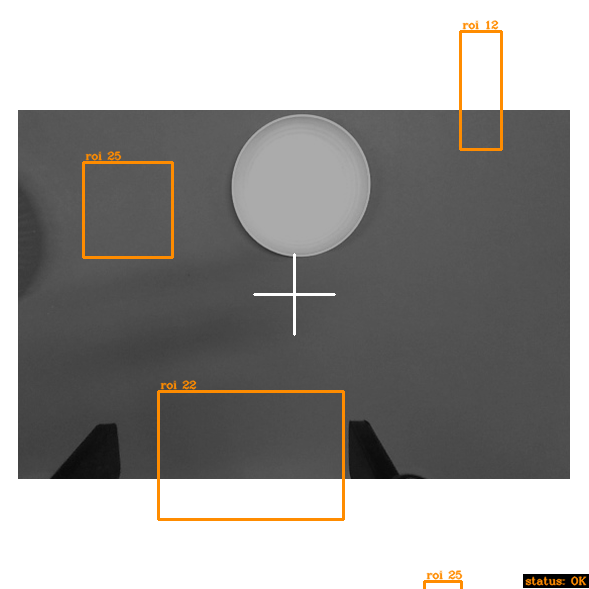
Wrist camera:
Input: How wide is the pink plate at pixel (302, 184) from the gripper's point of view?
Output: 199 millimetres, roughly.
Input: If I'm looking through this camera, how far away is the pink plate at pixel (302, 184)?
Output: Its depth is about 569 millimetres.
